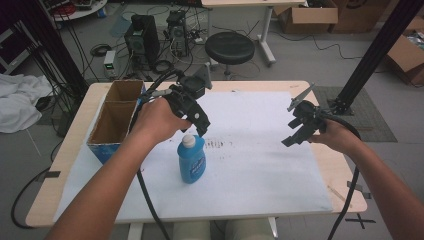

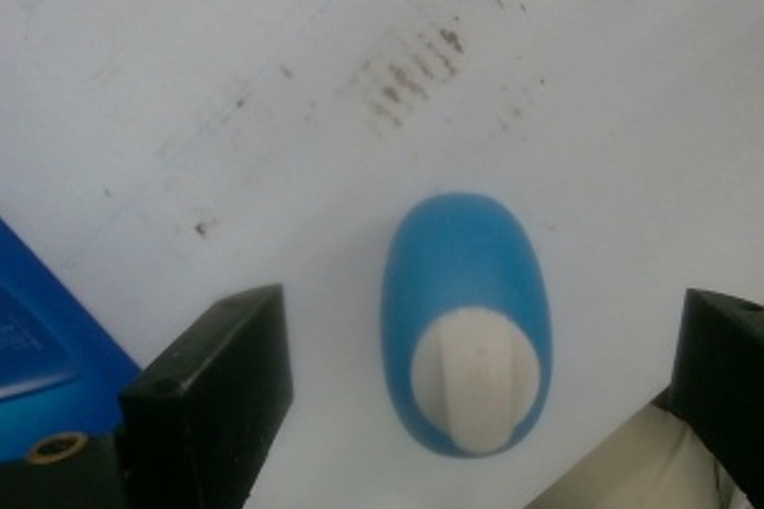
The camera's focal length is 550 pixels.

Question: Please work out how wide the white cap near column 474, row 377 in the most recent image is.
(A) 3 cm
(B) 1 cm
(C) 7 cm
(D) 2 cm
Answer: (A)

